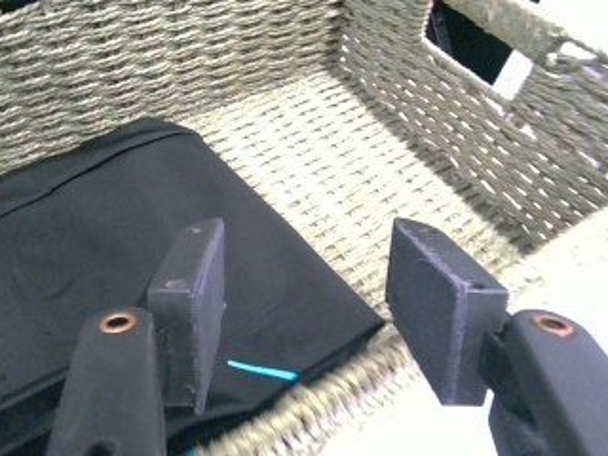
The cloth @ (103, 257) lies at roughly 21.4 centimeters from the camera.
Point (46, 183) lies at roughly 21.8 centimeters from the camera.
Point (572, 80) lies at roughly 21.1 centimeters from the camera.
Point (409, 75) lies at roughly 30.2 centimeters from the camera.
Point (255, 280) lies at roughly 21.8 centimeters from the camera.
